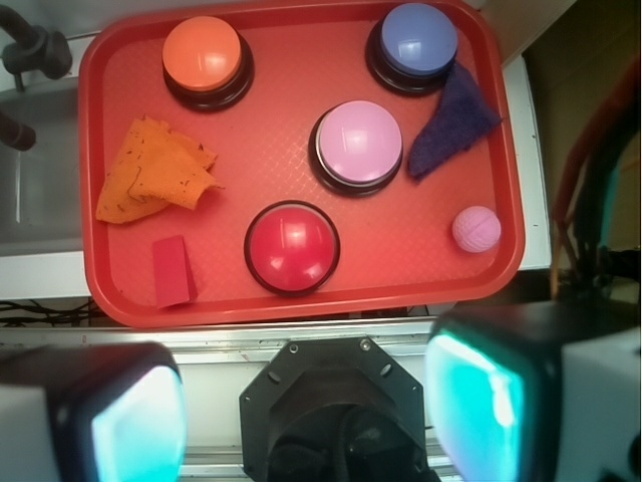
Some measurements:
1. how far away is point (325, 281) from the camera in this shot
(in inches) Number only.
12.1
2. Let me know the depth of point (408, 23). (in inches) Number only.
11.3
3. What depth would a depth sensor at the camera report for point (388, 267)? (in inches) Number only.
12.3
